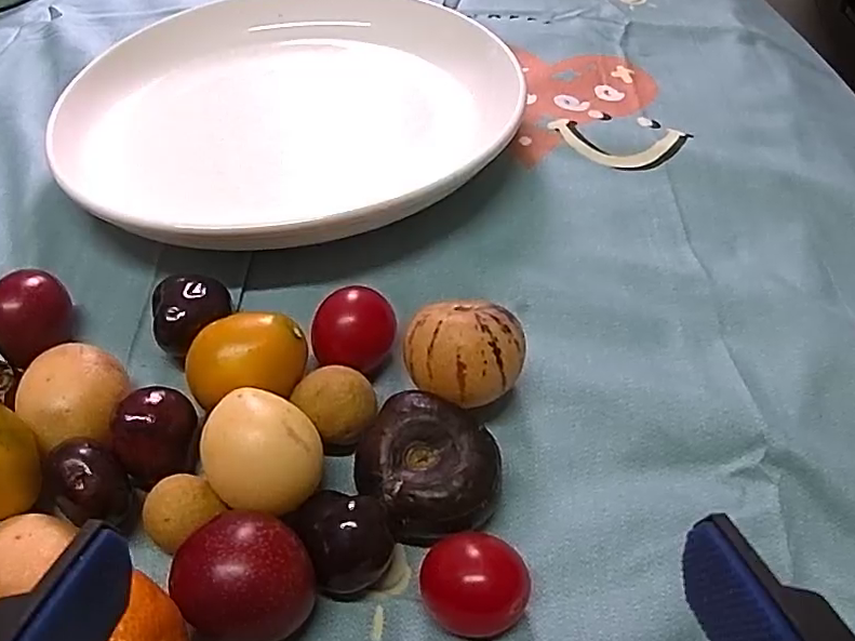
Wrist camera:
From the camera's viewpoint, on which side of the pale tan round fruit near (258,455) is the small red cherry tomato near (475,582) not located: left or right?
Left.
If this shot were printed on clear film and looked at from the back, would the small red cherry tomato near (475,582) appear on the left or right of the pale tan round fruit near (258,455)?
Left.
